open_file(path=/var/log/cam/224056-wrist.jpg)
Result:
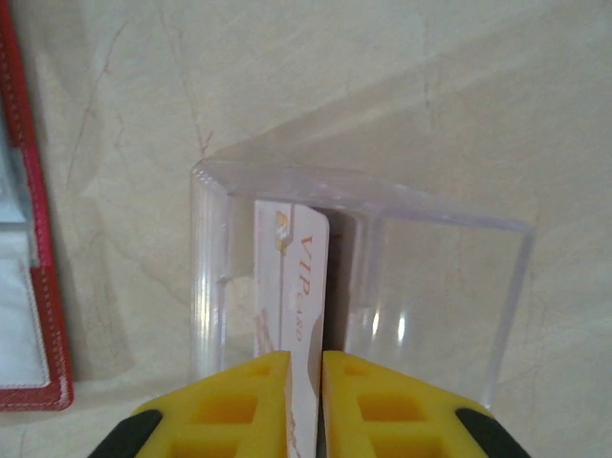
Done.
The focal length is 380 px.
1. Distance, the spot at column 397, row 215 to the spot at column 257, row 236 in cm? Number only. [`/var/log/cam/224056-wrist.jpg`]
5.3
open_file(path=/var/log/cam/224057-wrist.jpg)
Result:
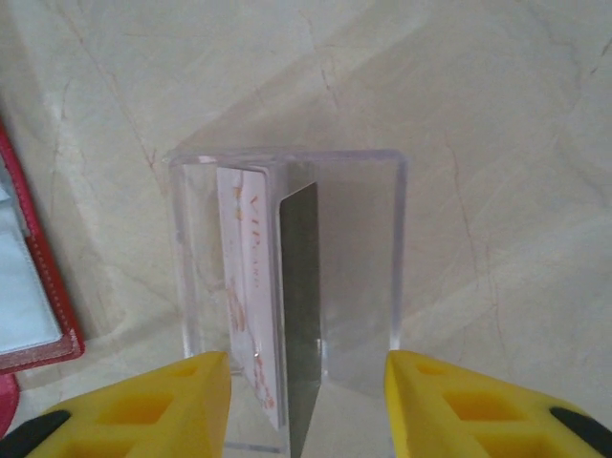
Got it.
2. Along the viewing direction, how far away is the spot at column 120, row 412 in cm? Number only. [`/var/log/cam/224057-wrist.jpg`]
6.9
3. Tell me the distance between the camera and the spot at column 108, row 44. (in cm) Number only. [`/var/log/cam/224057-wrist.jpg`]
14.7
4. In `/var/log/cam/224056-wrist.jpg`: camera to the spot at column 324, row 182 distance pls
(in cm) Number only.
13.5
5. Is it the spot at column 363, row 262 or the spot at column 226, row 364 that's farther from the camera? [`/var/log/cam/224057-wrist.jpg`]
spot at column 363, row 262
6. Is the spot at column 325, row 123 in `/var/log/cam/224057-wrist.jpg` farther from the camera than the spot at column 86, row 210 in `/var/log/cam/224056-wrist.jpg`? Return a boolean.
True
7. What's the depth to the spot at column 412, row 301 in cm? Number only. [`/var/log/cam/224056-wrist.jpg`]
15.1
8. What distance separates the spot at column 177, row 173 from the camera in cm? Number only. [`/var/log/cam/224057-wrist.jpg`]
15.8
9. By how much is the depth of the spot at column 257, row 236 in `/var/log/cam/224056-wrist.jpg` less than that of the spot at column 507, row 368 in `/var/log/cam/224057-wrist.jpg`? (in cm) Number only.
5.0
